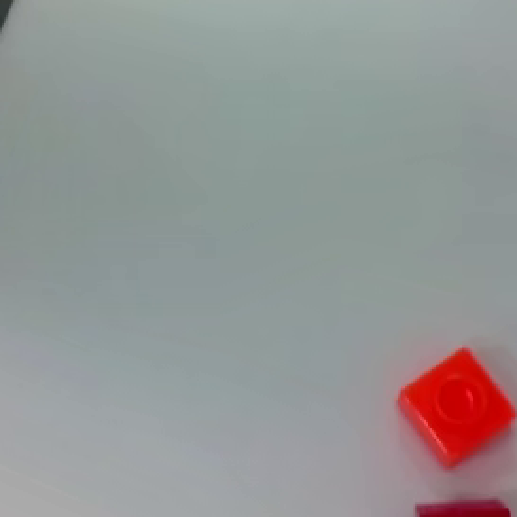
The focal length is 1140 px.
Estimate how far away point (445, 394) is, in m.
0.204
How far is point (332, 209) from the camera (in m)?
0.227
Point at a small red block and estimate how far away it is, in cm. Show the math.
Position in the image: (457, 406)
Edges: (430, 371), (484, 444)
Span in pixels = sqrt((484 - 430)**2 + (444 - 371)**2) = 91 px
Physical span ~ 1.5 cm
Depth = focal length * physical span / span in pixels = 1140 * 1.5 / 91 = 18.8 cm
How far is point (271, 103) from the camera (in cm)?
23.7
